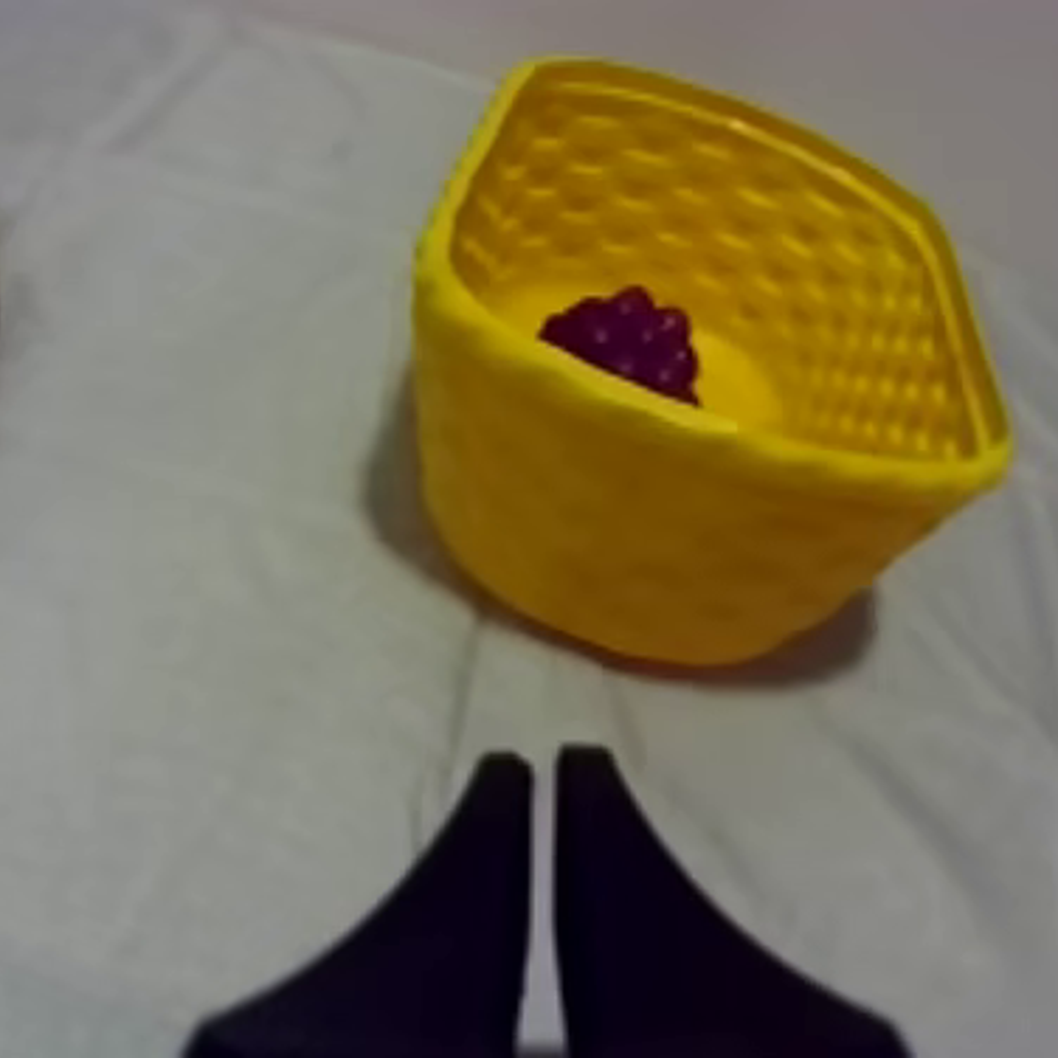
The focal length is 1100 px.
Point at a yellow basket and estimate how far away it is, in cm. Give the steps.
Pixel: (679, 527)
Endpoints: (420, 256), (951, 508)
Size in pixels = sqrt((951 - 420)**2 + (508 - 256)**2) = 588 px
Actual size ~ 15.5 cm
Distance = focal length * actual size / size in pixels = 1100 * 15.5 / 588 = 29.0 cm
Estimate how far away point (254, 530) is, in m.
0.333
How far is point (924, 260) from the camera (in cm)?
40.6
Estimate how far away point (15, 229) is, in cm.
39.5
